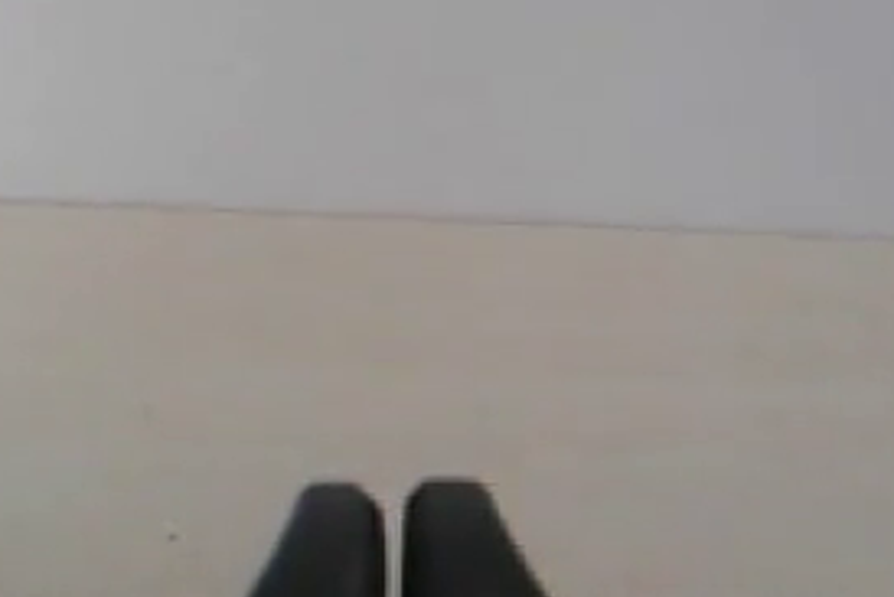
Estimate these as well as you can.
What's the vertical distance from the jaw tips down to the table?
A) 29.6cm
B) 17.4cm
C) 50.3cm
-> A
